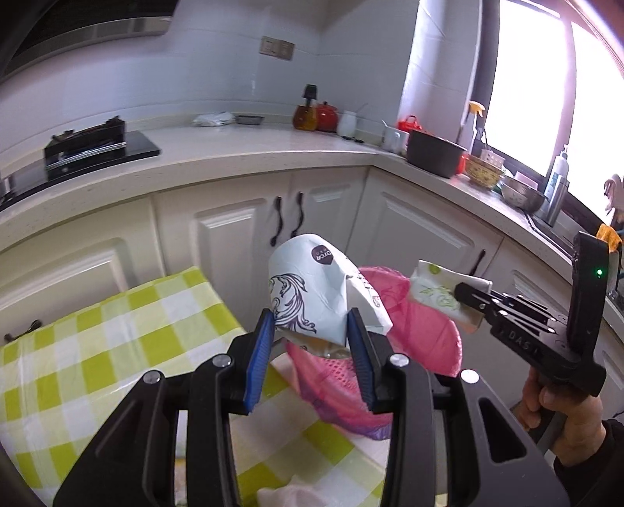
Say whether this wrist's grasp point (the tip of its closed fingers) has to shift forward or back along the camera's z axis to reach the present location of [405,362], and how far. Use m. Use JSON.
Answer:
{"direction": "back", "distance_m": 0.057}

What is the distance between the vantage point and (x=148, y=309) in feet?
1.028

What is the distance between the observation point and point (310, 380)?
25.0cm

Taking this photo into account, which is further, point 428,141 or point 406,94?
point 406,94

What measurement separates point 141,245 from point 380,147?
0.802 m

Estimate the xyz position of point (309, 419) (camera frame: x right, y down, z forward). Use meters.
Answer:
(-0.002, 0.193, 0.239)

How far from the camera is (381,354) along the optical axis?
8.3 cm

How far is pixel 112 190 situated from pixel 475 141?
4.312ft

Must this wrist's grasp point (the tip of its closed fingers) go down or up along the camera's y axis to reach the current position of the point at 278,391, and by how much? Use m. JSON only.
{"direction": "down", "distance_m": 0.132}

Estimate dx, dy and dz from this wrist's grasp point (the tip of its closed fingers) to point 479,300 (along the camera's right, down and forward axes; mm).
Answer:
(153, 4, 46)

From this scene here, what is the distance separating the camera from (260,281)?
2.061 ft

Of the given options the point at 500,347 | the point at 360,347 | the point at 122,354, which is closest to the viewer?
the point at 360,347

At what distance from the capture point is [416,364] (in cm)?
7.2

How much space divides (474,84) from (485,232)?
3.076 ft

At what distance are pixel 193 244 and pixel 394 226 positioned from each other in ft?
1.830

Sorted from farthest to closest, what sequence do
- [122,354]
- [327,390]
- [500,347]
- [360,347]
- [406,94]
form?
[406,94] → [500,347] → [122,354] → [327,390] → [360,347]

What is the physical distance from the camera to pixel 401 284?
377 millimetres

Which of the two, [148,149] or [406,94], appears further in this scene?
[406,94]

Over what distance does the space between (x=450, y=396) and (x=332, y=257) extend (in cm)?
9.2

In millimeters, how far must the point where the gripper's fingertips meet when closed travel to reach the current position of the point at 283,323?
20

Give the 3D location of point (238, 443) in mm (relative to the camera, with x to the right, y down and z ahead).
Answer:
(-80, 205, 197)

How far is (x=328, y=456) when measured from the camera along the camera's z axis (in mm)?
201

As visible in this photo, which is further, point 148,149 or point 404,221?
point 404,221

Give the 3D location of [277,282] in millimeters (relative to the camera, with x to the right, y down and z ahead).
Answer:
(-18, 14, 128)

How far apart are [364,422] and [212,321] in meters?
0.252

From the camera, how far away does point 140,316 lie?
0.977 ft

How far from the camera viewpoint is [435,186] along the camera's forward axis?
541mm
